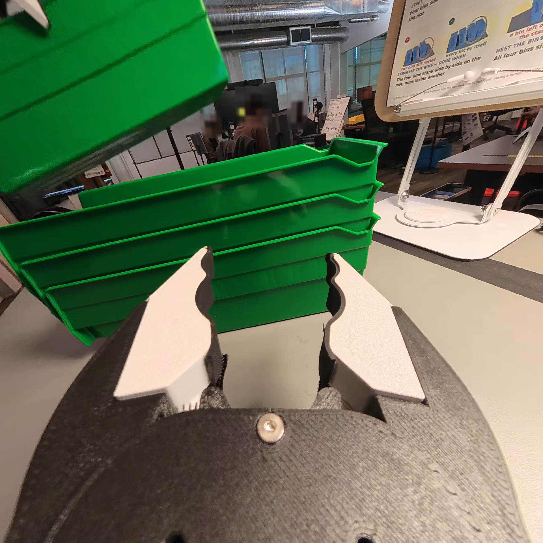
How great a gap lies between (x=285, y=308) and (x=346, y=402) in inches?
6.49

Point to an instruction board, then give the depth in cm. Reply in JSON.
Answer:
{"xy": [464, 53], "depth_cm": 29.7}

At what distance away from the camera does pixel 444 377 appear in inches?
2.60

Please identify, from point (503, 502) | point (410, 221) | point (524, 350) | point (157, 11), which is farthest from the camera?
point (410, 221)

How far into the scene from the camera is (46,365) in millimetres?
258

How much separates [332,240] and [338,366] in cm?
13.2

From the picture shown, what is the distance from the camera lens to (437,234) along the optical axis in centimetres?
32.8

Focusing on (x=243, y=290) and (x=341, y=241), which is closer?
(x=341, y=241)

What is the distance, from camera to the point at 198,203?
0.523 feet

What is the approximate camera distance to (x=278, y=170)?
0.153 metres

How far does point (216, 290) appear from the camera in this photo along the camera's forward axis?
205mm

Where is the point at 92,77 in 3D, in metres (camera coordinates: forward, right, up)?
(0.213, -0.168, 0.181)

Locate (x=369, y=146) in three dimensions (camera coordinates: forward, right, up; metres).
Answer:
(0.168, 0.073, 0.093)

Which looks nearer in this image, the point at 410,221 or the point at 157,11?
the point at 157,11

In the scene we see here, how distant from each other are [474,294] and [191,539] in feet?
0.953

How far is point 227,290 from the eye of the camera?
20.7cm

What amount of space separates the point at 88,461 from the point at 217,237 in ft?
0.466

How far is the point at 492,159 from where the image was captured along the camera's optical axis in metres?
1.203
